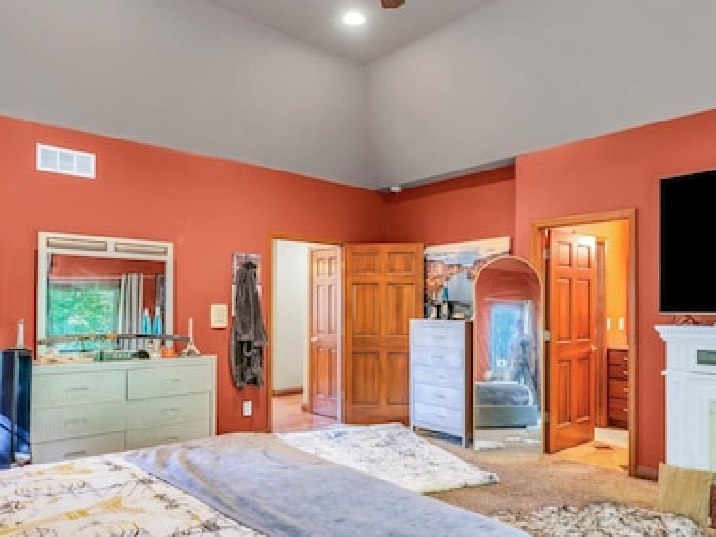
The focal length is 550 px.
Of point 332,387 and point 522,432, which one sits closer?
point 522,432

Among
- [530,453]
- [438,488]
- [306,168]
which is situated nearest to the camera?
[438,488]

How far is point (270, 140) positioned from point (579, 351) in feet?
12.0

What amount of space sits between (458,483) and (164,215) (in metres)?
3.33

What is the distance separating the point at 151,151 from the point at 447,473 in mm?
3631

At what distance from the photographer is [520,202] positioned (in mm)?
4994

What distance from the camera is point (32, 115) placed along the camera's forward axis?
14.0 feet

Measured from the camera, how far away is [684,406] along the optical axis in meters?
3.38

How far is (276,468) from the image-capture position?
7.51ft

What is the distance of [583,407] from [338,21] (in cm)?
420

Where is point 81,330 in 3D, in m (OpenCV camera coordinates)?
(-2.13, 0.50, 4.45)

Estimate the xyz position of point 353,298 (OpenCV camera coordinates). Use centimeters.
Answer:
(-3, 35, 622)

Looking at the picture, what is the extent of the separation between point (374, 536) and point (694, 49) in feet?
11.8

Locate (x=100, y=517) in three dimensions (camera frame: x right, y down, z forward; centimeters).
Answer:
(-85, 83, 187)

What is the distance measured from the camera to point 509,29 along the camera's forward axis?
13.9 feet

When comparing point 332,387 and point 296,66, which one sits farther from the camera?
point 332,387

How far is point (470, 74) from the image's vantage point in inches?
186

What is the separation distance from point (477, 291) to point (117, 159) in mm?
3377

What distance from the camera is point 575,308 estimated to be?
515 cm

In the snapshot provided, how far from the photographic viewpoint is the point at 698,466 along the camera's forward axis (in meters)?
3.30

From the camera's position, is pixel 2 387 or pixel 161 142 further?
pixel 161 142

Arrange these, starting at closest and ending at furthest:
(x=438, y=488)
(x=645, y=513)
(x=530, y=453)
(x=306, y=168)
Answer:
1. (x=645, y=513)
2. (x=438, y=488)
3. (x=530, y=453)
4. (x=306, y=168)

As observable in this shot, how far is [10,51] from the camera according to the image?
157 inches
